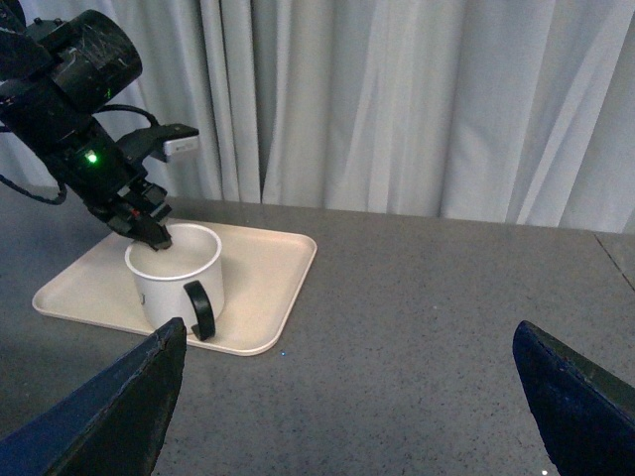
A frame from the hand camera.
Input: Distance from the jaw tips to the mug @ (177, 278) along the approach axis, in inches? Tell me briefly.
Output: About 9.1 in, forward only.
Input: How far should the hand move laterally to line up with the mug @ (177, 278), in inches? Tell me briefly.
Output: Best guess: 5.6 in left.
